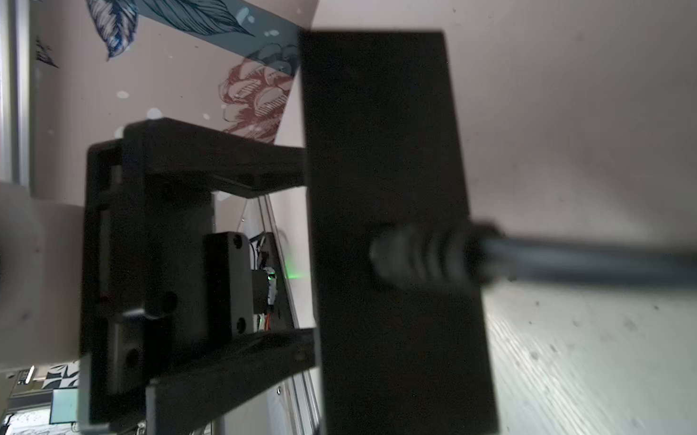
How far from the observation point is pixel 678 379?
111 millimetres

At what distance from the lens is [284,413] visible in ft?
1.432

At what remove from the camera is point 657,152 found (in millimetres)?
120

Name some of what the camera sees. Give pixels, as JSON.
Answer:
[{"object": "port", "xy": [374, 258]}, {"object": "plug", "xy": [424, 258]}, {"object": "black cable", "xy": [646, 262]}]

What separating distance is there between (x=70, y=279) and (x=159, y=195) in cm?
3.7

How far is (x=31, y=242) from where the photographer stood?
0.082m

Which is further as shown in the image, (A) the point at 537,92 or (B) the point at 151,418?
(A) the point at 537,92

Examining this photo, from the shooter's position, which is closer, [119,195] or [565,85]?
[119,195]

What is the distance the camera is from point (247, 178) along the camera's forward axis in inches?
6.49

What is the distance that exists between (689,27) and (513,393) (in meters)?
0.181

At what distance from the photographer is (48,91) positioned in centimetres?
55.7

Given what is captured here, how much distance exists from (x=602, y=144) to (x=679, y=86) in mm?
34

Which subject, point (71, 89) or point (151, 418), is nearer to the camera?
point (151, 418)

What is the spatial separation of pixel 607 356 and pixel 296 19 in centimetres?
64.1

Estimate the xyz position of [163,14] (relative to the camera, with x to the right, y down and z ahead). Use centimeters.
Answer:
(-29.3, -30.7, 53.3)

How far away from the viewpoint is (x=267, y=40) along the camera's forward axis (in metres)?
0.594

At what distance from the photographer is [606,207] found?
0.441 ft

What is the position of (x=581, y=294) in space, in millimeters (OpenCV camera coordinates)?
(111, 34, 142)
